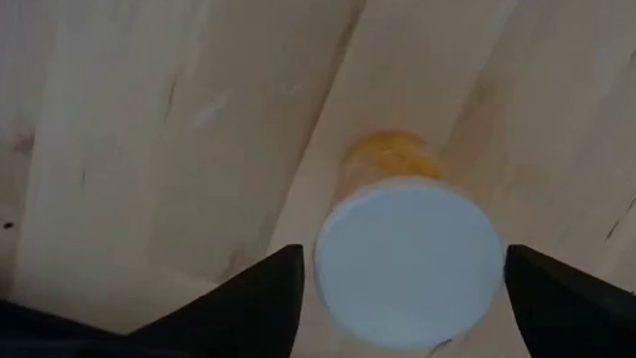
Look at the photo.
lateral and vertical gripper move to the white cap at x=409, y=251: 0.1 centimeters to the left, then 0.6 centimeters up
